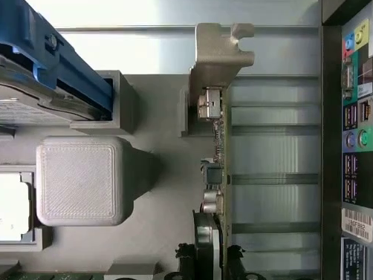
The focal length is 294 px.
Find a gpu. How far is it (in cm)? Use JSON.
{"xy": [215, 172], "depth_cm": 14.9}
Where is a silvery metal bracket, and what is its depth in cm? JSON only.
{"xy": [219, 53], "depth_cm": 11.2}
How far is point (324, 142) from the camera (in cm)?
22.0
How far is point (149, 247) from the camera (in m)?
0.233
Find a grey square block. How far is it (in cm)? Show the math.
Pixel: (79, 180)
Edge pixels: (97, 136), (97, 226)
Apparent span = 226 - 136 = 90 px
Real span: about 2.8 cm
Depth = focal length * real span / apparent span = 294 * 2.8 / 90 = 9.1 cm
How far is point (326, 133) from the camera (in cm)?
22.0
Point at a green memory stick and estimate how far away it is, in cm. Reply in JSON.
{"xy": [31, 279], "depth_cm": 21.8}
